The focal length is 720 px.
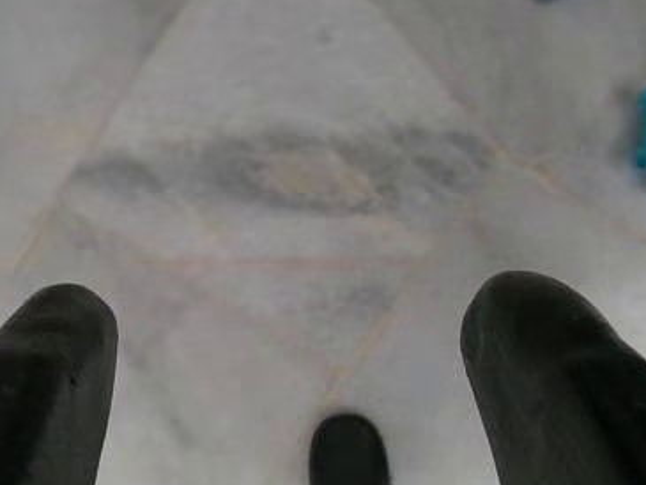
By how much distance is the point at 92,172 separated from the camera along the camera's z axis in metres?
0.66

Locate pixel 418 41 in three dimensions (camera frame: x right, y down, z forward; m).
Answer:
(0.086, -0.183, 0.677)

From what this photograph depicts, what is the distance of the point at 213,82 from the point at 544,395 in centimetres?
62.8

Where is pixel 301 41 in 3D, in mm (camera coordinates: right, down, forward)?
(-21, -186, 676)

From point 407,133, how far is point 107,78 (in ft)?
0.94

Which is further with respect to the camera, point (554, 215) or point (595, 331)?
point (554, 215)

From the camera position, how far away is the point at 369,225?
66.0cm

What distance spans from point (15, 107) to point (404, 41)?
374 millimetres

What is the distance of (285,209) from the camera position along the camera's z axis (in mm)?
661

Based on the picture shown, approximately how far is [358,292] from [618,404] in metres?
0.58

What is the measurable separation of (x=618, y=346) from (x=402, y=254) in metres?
0.57

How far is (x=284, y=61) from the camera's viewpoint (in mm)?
674

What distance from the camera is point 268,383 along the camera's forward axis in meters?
0.64

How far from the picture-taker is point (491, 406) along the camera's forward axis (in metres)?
0.10

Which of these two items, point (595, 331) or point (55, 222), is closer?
point (595, 331)

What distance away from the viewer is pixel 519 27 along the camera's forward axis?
2.227 feet

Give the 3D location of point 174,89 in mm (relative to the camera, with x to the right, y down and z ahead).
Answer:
(-140, -143, 671)

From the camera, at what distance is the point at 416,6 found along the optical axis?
680 millimetres

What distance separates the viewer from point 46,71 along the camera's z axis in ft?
2.21

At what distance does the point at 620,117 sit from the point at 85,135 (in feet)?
1.60
